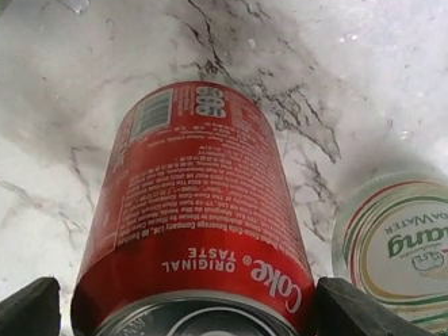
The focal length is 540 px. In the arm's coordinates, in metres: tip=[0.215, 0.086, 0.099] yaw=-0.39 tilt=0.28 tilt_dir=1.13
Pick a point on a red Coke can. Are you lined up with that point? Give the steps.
Red Coke can: pixel (190, 299)
Where the gripper would land: (188, 286)
Offset right in the image ≈ 0.002 m
Offset up in the image ≈ 0.017 m, after correcting for the viewing angle (in raw pixels, the point is below the landing spot)
Image right, in the arm's axes = (cos(yaw), sin(yaw)) = (cos(-0.39), sin(-0.39)) = (0.925, -0.380)
Image up, in the arm's axes = (-sin(yaw), cos(yaw)) = (0.380, 0.925)
Move = offset right × image right + offset up × image up = 0.002 × (0.925, -0.380) + 0.017 × (0.380, 0.925) = (0.008, 0.015) m
Target = tip + move = (0.215, 0.086) + (0.008, 0.015) = (0.223, 0.101) m
Length of the move = √(0.008² + 0.015²) = 0.017 m
Lined up (within 0.02 m)? 0.017 < 0.02, so yes
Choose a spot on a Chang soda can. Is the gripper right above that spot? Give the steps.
Chang soda can: pixel (440, 267)
Where the gripper would land: (188, 286)
Offset right in the image ≈ 0.083 m
Offset up in the image ≈ -0.012 m, after correcting for the viewing angle (in raw pixels, the point is above the landing spot)
Image right, in the arm's axes = (cos(yaw), sin(yaw)) = (cos(-0.39), sin(-0.39)) = (0.925, -0.380)
Image up, in the arm's axes = (-sin(yaw), cos(yaw)) = (0.380, 0.925)
Move = offset right × image right + offset up × image up = 0.083 × (0.925, -0.380) + (-0.012) × (0.380, 0.925) = (0.072, -0.043) m
Target = tip + move = (0.215, 0.086) + (0.072, -0.043) = (0.287, 0.043) m
Length of the move = √(0.072² + (-0.043)²) = 0.084 m
Lined up (within 0.02 m)? 0.084 ≥ 0.02, so no
